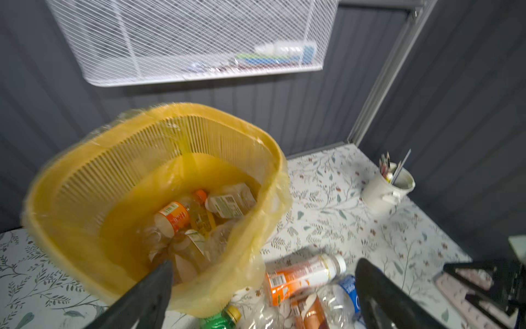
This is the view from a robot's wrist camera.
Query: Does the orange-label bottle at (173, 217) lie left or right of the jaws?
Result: For the orange-label bottle at (173, 217), it's left.
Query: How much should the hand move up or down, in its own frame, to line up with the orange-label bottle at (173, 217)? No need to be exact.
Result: It's 17 cm down.
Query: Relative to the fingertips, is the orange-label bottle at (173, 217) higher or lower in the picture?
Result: In the picture, the orange-label bottle at (173, 217) appears higher than the fingertips.
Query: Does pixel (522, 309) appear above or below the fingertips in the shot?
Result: In the shot, pixel (522, 309) is below the fingertips.
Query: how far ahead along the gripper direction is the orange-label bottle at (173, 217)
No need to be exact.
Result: I'd say 23 cm.
